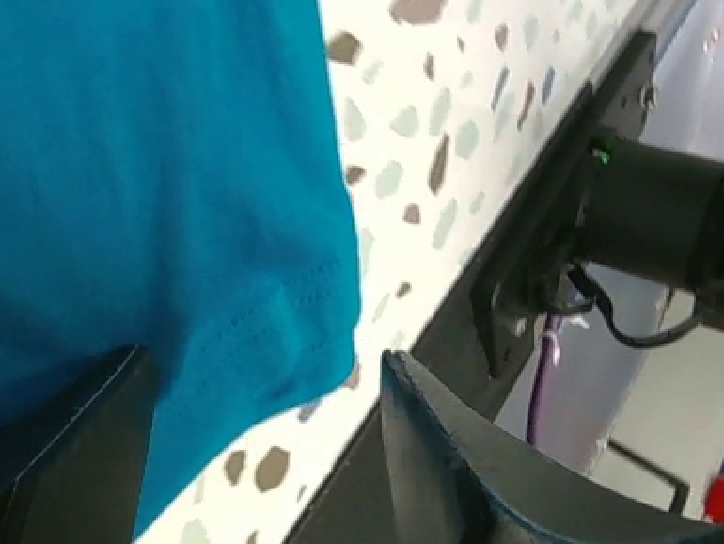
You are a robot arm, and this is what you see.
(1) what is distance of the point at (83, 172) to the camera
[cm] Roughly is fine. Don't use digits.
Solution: Twelve centimetres.
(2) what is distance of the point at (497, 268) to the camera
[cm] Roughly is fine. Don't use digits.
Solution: Thirty-one centimetres.
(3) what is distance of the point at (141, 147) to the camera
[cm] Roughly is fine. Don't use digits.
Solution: Thirteen centimetres.
